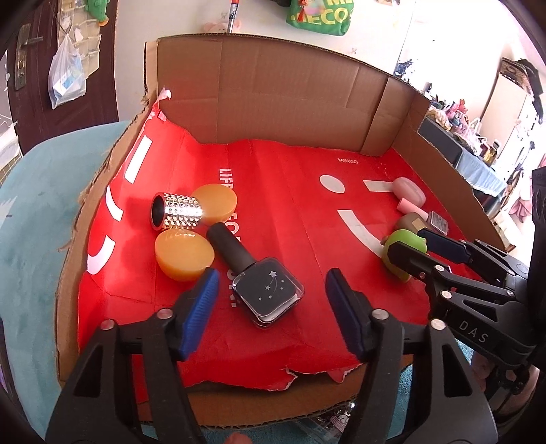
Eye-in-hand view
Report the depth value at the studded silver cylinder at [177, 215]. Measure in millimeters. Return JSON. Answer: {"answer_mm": 127}
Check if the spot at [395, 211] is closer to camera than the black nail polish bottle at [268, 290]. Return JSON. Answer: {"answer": false}
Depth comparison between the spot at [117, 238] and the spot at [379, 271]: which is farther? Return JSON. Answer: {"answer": "spot at [379, 271]"}
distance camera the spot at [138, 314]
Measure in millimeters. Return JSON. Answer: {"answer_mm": 89}
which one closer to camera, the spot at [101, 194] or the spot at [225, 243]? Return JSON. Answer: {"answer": "spot at [101, 194]"}
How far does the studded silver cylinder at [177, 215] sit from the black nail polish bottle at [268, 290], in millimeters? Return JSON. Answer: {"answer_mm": 73}
